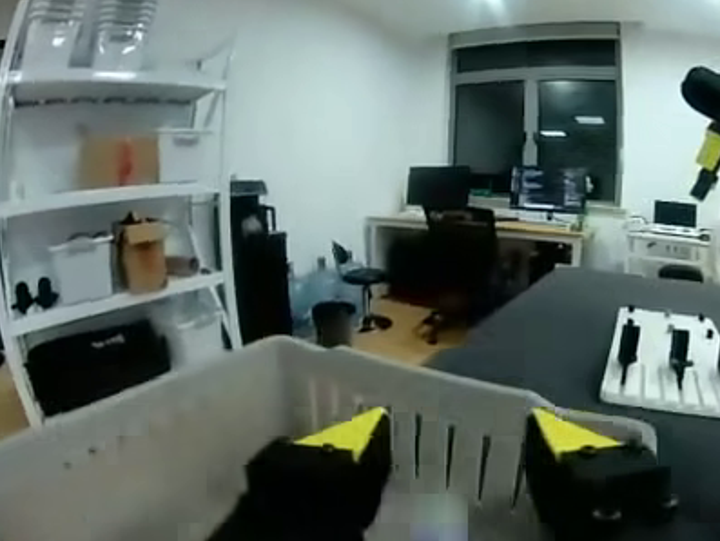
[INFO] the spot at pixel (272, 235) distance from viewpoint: 2.1 m.
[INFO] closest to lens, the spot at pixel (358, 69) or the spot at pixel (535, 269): The spot at pixel (535, 269).
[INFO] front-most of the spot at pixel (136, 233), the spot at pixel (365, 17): The spot at pixel (136, 233).
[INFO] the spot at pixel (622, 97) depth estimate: 2.3 m.
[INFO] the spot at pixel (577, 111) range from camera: 2.6 m.
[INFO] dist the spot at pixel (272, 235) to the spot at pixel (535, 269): 1.7 m.
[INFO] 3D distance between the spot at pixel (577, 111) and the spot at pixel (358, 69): 1.9 m.
